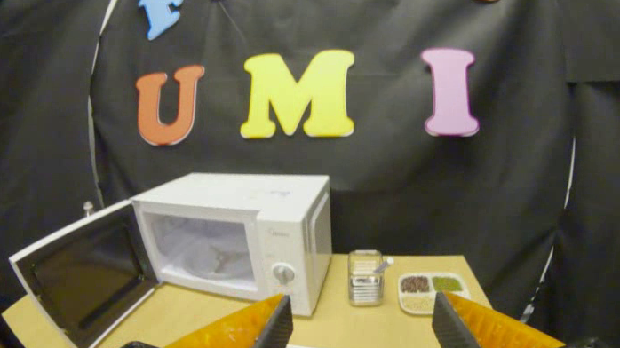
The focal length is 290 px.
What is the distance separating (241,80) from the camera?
87.0cm

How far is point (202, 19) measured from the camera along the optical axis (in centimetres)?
83.9

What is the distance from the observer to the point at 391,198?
2.735ft

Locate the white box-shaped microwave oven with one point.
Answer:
(243, 238)

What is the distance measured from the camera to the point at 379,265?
1.761 feet

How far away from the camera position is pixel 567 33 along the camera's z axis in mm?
549

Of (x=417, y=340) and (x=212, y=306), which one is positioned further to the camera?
(x=212, y=306)

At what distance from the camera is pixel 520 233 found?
2.420ft

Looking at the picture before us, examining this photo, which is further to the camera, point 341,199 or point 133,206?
point 341,199

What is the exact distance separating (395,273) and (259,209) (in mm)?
411

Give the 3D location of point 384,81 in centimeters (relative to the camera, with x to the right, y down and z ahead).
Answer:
(21.2, -31.7, 78.7)

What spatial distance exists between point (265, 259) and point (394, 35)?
78.4 cm

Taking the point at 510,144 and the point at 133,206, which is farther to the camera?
the point at 510,144

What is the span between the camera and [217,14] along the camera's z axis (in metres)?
0.836

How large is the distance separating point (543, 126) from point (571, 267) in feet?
1.800

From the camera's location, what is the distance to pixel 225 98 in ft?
2.873

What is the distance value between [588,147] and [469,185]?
44.1 centimetres

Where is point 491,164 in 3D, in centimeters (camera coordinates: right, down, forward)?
(55.0, -3.9, 74.1)
